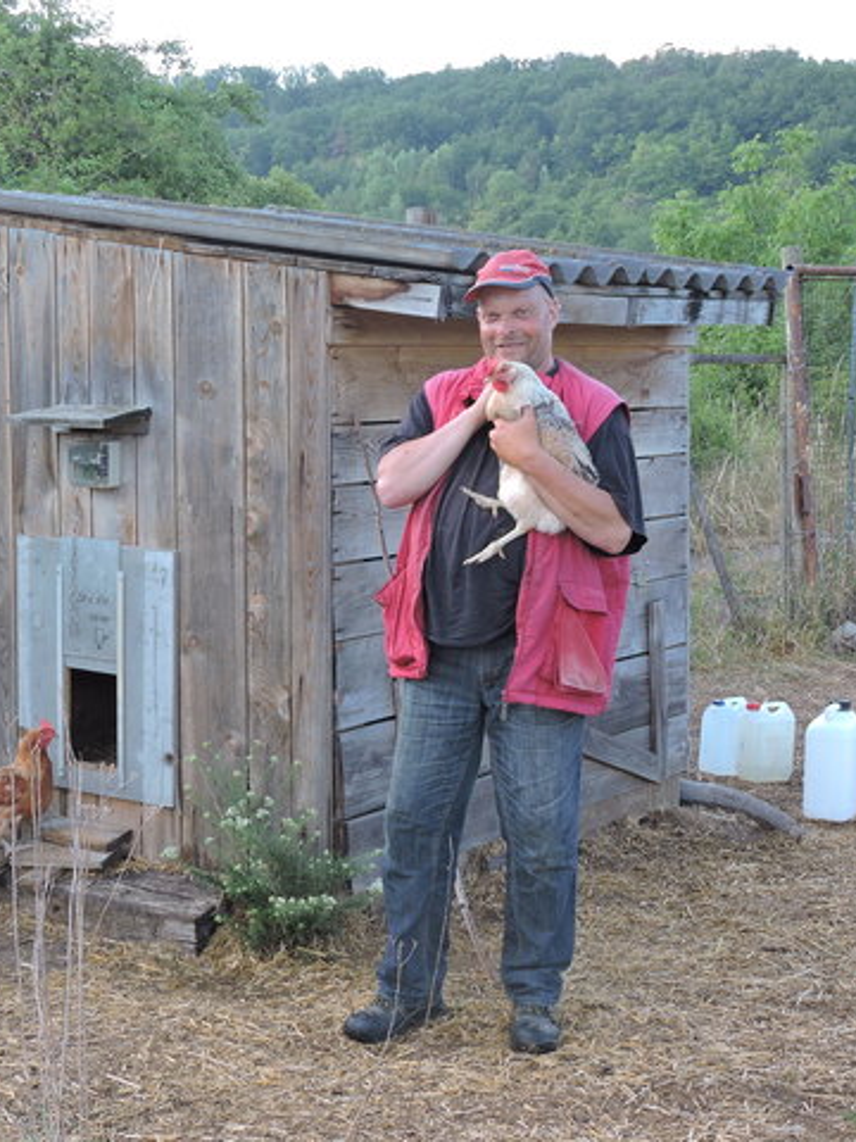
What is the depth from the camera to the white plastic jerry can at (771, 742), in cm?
774.2
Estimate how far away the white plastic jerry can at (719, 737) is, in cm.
777.7
